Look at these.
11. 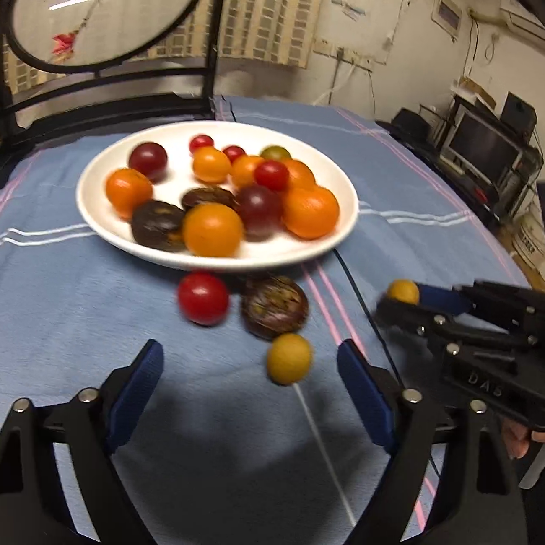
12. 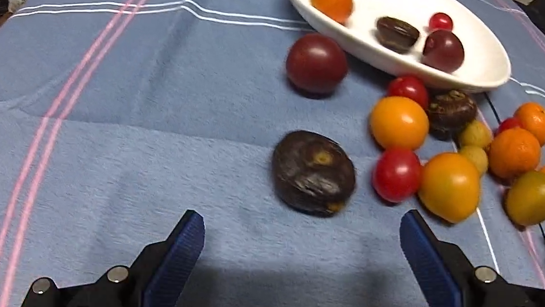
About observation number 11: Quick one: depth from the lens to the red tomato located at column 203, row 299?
It's roughly 0.140m from the lens.

